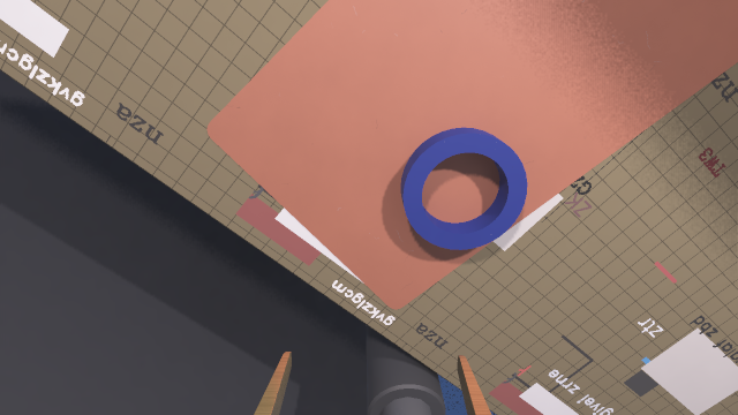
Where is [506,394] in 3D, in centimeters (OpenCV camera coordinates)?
(16.3, 22.2, 47.5)

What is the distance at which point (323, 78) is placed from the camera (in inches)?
13.22

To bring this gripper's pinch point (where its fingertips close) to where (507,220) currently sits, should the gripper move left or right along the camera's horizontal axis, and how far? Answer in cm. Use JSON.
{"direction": "right", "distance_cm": 12.3}

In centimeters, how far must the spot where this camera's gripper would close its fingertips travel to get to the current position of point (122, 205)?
81.8

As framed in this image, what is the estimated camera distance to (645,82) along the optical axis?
34.2cm

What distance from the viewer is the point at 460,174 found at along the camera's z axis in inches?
14.56

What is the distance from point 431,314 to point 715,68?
335mm

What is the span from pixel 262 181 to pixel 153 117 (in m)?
0.10

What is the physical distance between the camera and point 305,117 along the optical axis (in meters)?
0.35

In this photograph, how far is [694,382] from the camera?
473 millimetres

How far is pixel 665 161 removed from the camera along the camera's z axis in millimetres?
369

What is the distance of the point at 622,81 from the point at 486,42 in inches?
4.87

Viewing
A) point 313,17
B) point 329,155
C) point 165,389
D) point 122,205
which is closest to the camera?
point 313,17

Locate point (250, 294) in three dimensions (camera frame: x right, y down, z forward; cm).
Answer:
(-25.8, 19.0, 87.7)

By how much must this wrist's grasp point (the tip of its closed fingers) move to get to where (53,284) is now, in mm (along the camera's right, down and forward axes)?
(-465, 51, 427)

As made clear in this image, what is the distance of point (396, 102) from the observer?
13.55 inches

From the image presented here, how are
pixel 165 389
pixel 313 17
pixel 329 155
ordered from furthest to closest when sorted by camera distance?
pixel 165 389 → pixel 329 155 → pixel 313 17

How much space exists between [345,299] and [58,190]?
0.63m

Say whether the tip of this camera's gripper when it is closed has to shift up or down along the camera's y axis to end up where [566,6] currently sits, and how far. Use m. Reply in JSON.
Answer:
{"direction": "up", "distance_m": 0.221}

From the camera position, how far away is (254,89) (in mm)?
338

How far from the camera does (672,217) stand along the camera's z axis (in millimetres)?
391

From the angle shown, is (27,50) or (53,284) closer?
(27,50)

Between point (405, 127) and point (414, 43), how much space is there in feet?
0.23

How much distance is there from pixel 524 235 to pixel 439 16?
0.22m

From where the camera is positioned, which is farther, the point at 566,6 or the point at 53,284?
the point at 53,284

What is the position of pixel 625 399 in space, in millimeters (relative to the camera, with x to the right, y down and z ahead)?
(308, 230, 481)

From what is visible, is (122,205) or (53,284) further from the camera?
(122,205)
